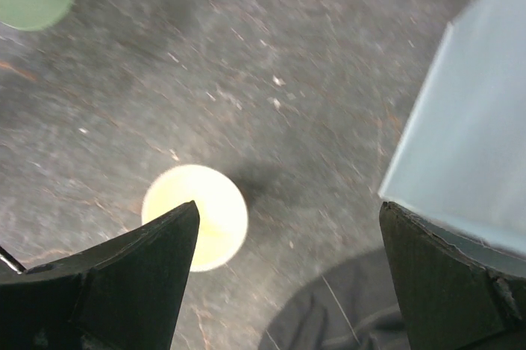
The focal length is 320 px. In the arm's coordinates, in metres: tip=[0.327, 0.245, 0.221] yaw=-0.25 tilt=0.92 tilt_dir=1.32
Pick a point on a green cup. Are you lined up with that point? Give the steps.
Green cup: pixel (28, 11)
Spot straight below the gripper: (289, 193)
Gap right in the picture ≈ -0.274 m
Gap up in the picture ≈ 0.191 m
Picture right, in the arm's axes = (cos(yaw), sin(yaw)) = (cos(-0.25), sin(-0.25)) = (0.969, -0.247)
Picture up, in the arm's axes = (-sin(yaw), cos(yaw)) = (0.247, 0.969)
Move = gap right × picture right + gap up × picture up = -0.274 × (0.969, -0.247) + 0.191 × (0.247, 0.969) = (-0.218, 0.253) m
Target = tip + move = (0.327, 0.245) + (-0.218, 0.253) = (0.109, 0.498) m
Length of the move = √((-0.218)² + 0.253²) = 0.334 m
Lined up (within 0.02 m)? 0.334 ≥ 0.02, so no
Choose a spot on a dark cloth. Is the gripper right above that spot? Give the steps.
Dark cloth: pixel (340, 316)
Spot straight below the gripper: (289, 193)
Gap right in the picture ≈ 0.056 m
Gap up in the picture ≈ -0.133 m
Picture right, in the arm's axes = (cos(yaw), sin(yaw)) = (cos(-0.25), sin(-0.25)) = (0.969, -0.247)
Picture up, in the arm's axes = (-sin(yaw), cos(yaw)) = (0.247, 0.969)
Move = gap right × picture right + gap up × picture up = 0.056 × (0.969, -0.247) + (-0.133) × (0.247, 0.969) = (0.021, -0.143) m
Target = tip + move = (0.327, 0.245) + (0.021, -0.143) = (0.348, 0.102) m
Length of the move = √(0.021² + (-0.143)²) = 0.145 m
Lined up (within 0.02 m)? 0.145 ≥ 0.02, so no
